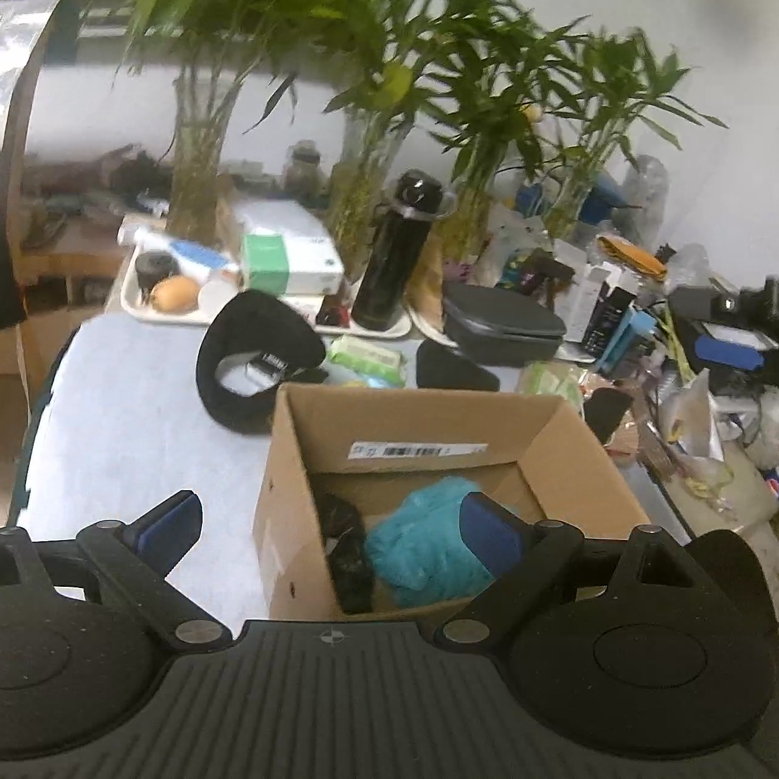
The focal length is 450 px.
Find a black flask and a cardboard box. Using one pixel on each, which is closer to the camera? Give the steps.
Black flask: at (418, 200), depth: about 53.7 cm
Cardboard box: at (366, 448), depth: about 34.2 cm
Compare the depths: 34.2 < 53.7
Answer: cardboard box
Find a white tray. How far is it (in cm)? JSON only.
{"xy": [130, 300], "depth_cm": 56.8}
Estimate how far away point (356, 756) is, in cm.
3.8
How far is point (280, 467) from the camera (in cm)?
27.4
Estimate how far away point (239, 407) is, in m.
0.481
